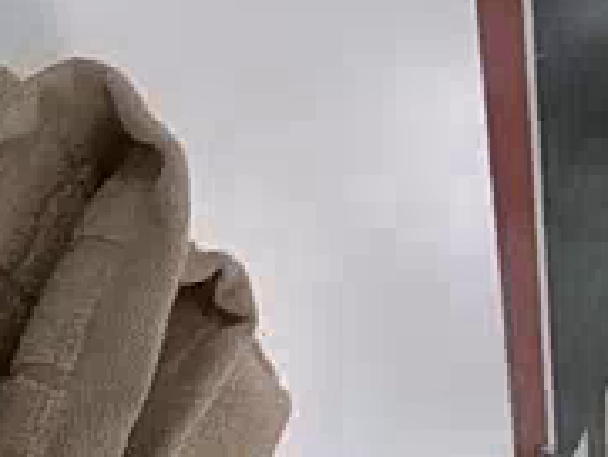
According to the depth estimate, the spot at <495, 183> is 3.089 m from the camera.
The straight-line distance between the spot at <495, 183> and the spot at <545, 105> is 0.560 m.
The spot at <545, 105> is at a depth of 3.390 m.
